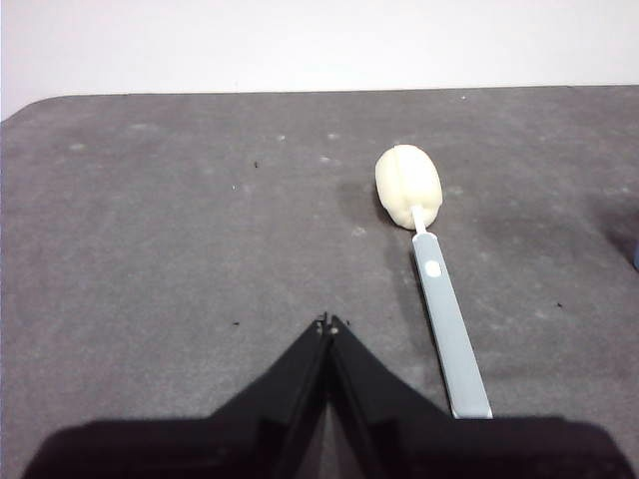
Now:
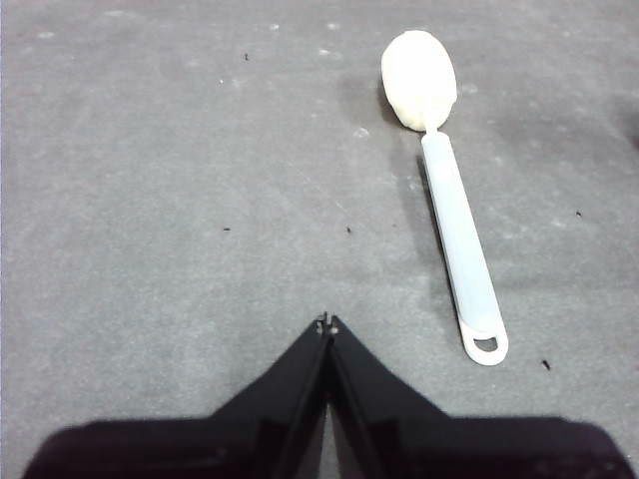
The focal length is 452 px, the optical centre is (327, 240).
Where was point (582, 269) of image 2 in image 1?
[565, 359]
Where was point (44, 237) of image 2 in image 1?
[70, 333]
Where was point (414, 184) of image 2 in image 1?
[408, 278]
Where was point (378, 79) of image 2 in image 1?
[373, 183]
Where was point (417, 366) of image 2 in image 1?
hidden
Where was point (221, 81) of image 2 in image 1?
[233, 187]
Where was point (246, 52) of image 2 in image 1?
[255, 160]
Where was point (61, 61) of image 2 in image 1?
[90, 171]
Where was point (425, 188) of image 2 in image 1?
[418, 282]
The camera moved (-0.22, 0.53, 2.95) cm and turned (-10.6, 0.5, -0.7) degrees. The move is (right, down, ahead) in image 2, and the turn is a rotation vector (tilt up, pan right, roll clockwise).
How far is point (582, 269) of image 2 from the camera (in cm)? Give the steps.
In image 1: (565, 359)
Lens distortion: small
Without the rotation = (565, 359) rotated by (10.6, -0.5, 0.7) degrees = (552, 275)
Parallax in x = 552 - 582 = -30 px
Pixels from centre = 552 - 327 = 225 px
Depth = (focal length * move right - pixels from centre * move ahead) / parallax = (452 * (-0.22) - 225 * 2.95) / (-30) = (-99.44 - 663.75) / (-30) = -763.19 / (-30) = 25.4 cm
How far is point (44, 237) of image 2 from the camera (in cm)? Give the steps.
In image 1: (70, 333)
Lens distortion: small
Without the rotation = (70, 333) rotated by (10.6, -0.5, 0.7) degrees = (69, 245)
Parallax in x = 69 - 44 = 25 px
Pixels from centre = 69 - 327 = -258 px
Depth = (focal length * move right - pixels from centre * move ahead) / parallax = (452 * (-0.22) - (-258) * 2.95) / 25 = (-99.44 - (-761.1)) / 25 = 661.66 / 25 = 26.5 cm
